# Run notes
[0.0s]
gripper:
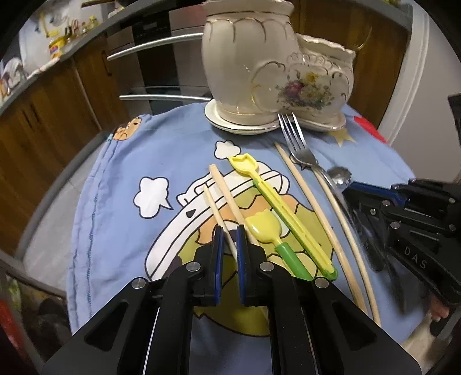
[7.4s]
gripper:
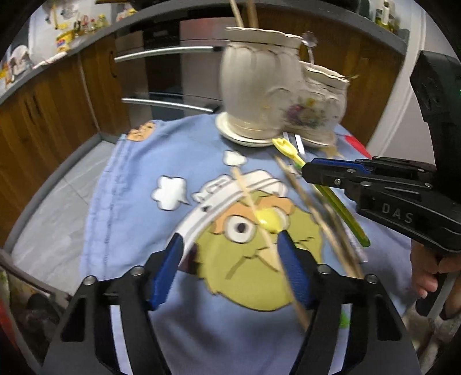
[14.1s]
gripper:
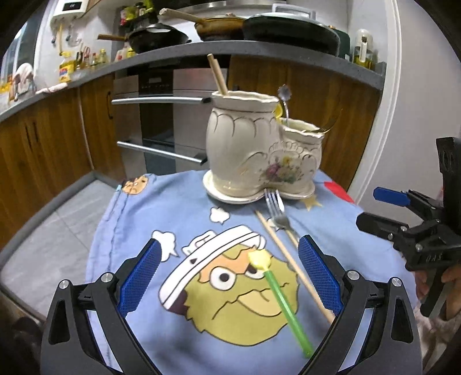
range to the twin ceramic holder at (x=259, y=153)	0.20 meters
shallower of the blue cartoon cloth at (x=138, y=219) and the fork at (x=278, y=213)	the blue cartoon cloth
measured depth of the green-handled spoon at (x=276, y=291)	0.15 meters
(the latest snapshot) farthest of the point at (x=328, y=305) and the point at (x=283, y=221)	the point at (x=283, y=221)
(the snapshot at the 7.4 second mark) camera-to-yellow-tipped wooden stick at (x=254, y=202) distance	0.17 meters
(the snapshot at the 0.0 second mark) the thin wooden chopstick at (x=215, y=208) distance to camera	0.14 meters
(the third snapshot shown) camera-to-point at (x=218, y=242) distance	0.20 meters
